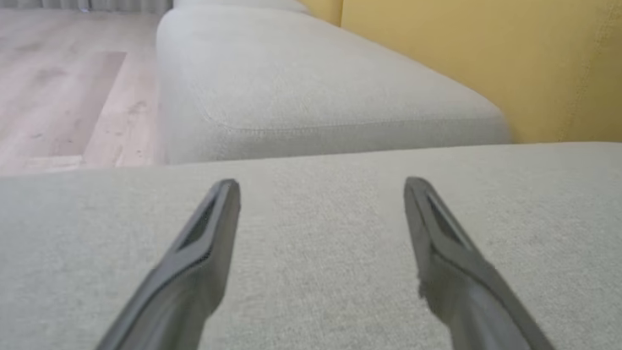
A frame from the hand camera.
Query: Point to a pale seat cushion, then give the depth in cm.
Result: (302, 81), 66.6 cm
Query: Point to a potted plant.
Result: Not visible
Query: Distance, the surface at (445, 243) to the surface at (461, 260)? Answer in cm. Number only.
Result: 0.5
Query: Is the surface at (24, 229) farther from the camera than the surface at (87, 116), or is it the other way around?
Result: surface at (87, 116)
